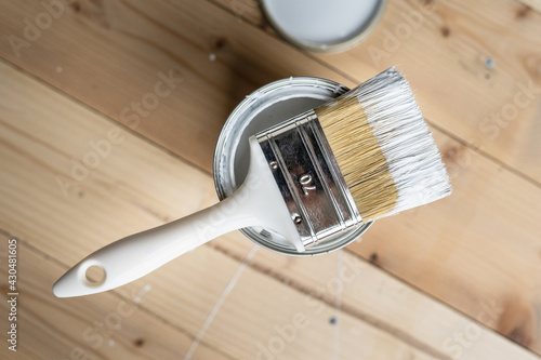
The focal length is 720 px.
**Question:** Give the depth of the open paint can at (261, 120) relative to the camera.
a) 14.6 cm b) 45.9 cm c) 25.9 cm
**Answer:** b

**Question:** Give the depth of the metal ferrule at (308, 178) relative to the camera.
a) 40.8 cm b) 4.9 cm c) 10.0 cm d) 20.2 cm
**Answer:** a

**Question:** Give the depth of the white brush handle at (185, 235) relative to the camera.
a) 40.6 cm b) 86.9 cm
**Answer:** a

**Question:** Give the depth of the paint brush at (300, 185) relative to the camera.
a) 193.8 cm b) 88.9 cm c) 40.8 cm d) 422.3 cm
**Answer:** c

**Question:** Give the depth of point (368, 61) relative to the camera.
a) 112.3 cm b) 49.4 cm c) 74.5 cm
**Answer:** b

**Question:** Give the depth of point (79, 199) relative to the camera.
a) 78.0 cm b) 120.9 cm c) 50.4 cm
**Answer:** c

